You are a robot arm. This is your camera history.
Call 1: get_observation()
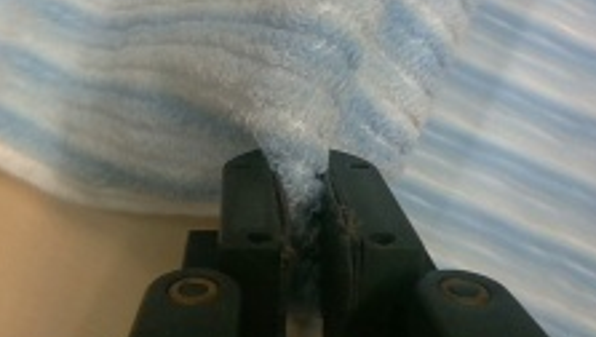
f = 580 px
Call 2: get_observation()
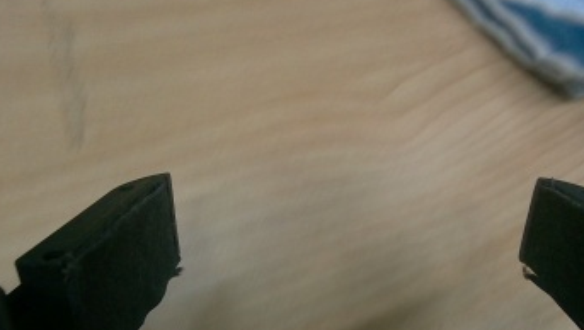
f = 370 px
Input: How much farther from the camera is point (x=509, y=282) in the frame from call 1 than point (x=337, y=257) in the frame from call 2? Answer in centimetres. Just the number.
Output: 4.7
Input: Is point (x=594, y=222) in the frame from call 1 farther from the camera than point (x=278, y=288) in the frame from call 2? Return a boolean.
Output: True
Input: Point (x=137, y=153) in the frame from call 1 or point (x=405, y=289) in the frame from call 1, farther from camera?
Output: point (x=137, y=153) in the frame from call 1
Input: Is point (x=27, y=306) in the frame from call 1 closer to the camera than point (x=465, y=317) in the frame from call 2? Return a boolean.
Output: False
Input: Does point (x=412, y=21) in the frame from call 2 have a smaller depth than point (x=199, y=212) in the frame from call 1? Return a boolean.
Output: False
